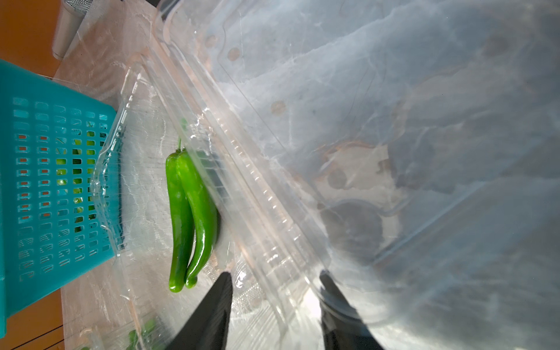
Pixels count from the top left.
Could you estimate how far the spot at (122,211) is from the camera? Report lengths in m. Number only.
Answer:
0.28
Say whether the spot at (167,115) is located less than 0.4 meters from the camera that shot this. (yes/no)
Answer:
Yes
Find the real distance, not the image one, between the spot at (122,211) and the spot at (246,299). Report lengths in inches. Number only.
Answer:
9
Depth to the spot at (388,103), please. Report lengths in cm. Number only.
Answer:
10
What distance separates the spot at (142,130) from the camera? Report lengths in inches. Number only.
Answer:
9
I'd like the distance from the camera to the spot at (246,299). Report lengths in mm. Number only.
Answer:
152
